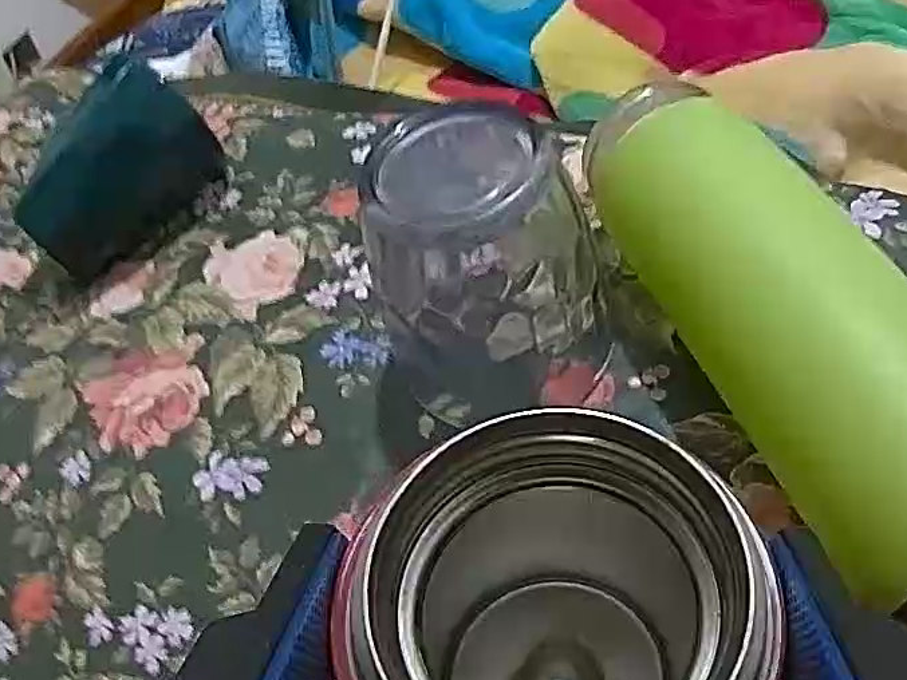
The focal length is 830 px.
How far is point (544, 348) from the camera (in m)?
0.259
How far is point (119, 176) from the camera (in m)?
0.313
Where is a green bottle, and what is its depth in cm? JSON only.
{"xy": [895, 442], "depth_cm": 17.9}
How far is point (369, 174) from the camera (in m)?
0.223
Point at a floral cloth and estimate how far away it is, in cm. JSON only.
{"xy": [39, 478], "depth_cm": 28.1}
